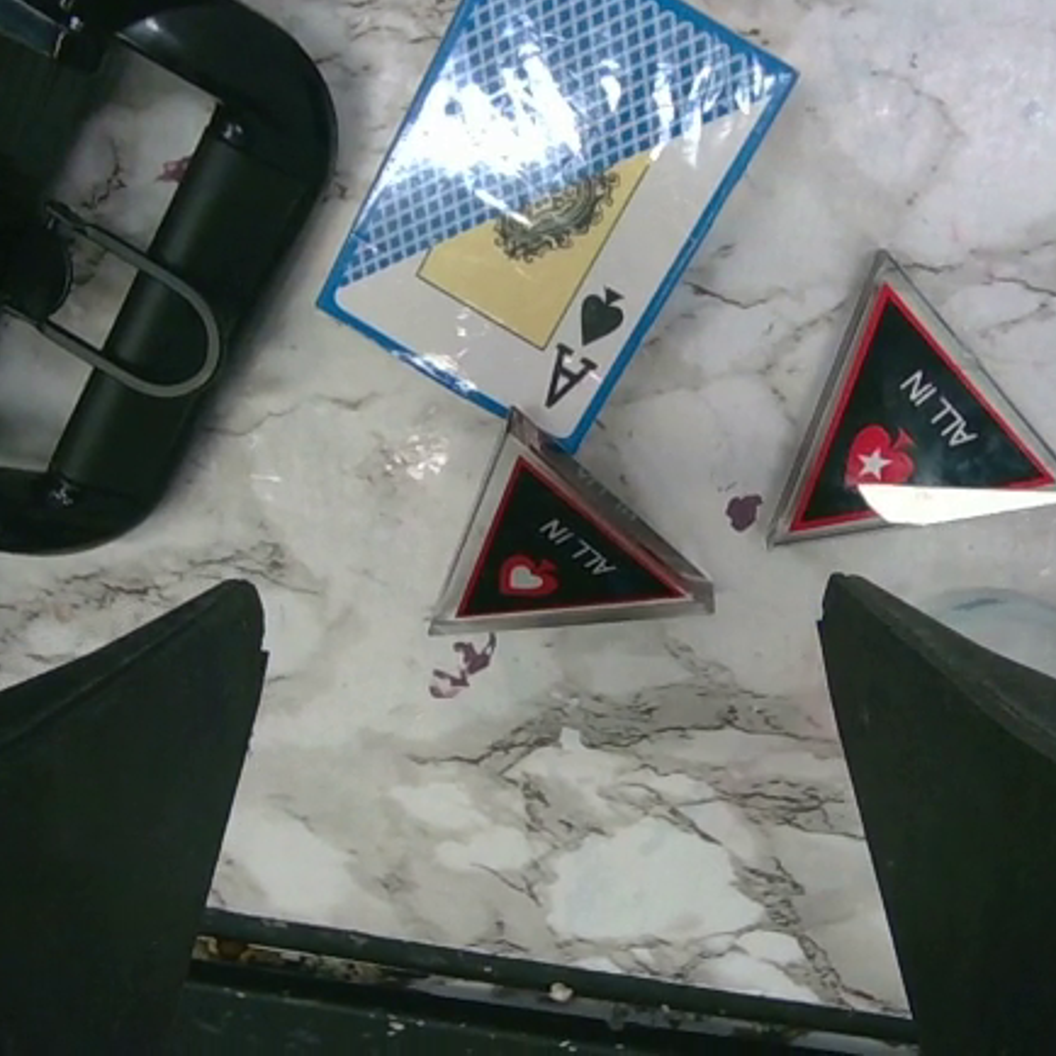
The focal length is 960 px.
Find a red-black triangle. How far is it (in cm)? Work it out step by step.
Location: (548, 558)
Edges: (487, 535), (658, 600)
Apparent size = √((658 − 487)² + (600 − 535)²) = 183 px
Physical size ≈ 4.3 cm
Depth = focal length × physical size / apparent size = 960 × 4.3 / 183 = 22.6 cm
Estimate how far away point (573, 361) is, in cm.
20.1
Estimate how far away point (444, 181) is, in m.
0.195
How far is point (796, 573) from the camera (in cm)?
22.9
